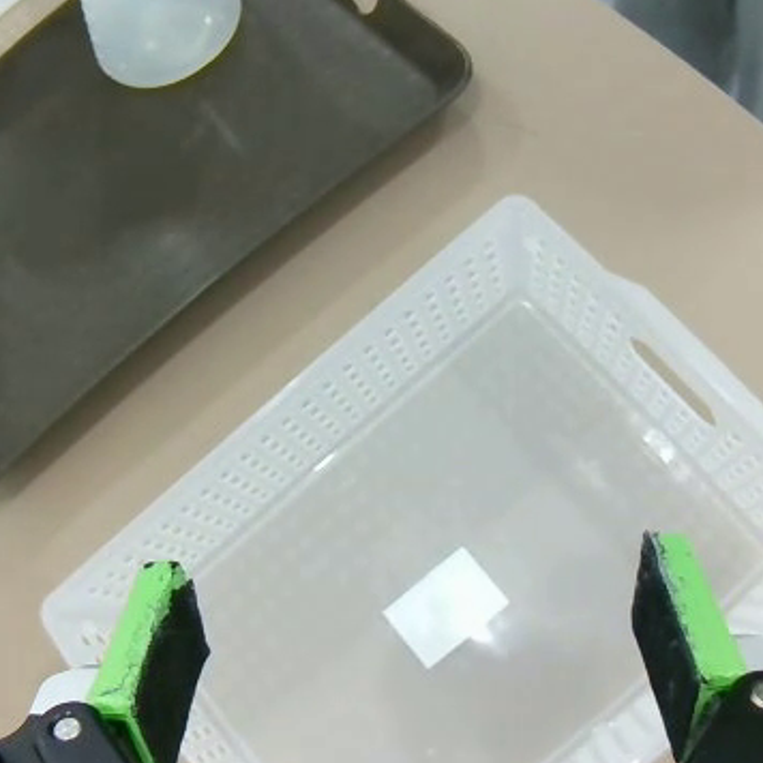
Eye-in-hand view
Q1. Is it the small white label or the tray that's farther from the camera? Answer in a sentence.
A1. The more distant is the tray.

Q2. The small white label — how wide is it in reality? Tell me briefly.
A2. About 2.0 in across.

